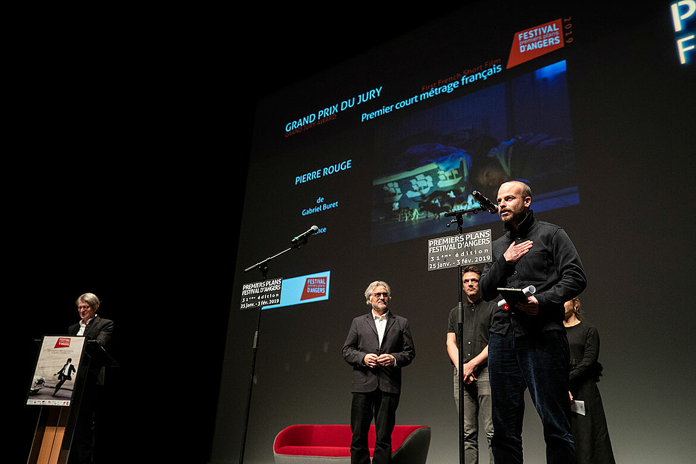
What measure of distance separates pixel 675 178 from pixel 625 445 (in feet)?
5.77

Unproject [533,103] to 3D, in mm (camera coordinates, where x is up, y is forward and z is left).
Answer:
(1028, 4352, -1486)

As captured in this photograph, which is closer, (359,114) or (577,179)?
(577,179)

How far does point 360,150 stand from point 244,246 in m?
1.79

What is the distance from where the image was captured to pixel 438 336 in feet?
14.6

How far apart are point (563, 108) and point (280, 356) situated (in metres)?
3.43

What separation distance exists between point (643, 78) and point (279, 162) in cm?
373

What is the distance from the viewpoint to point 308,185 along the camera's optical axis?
5.80m

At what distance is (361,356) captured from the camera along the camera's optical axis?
340 cm

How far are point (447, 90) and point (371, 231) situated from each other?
1474 millimetres

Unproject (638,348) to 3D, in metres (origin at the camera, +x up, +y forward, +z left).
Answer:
(-0.76, 3.52, -1.88)

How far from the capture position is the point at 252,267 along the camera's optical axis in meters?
3.83

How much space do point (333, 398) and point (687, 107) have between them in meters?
3.60

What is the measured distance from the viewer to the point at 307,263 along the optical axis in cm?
552

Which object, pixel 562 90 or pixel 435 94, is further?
pixel 435 94

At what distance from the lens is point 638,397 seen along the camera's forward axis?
11.3 ft

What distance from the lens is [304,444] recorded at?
4215 millimetres

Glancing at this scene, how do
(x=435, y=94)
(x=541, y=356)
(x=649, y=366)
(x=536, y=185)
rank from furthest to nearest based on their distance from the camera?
1. (x=435, y=94)
2. (x=536, y=185)
3. (x=649, y=366)
4. (x=541, y=356)

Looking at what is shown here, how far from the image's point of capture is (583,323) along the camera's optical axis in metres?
3.40

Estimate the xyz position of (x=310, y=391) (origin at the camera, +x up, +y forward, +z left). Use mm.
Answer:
(-1494, 5074, 348)

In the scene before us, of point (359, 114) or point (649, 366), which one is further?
point (359, 114)

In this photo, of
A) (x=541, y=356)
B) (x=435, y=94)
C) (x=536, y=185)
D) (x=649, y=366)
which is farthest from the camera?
(x=435, y=94)

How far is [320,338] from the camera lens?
517 cm
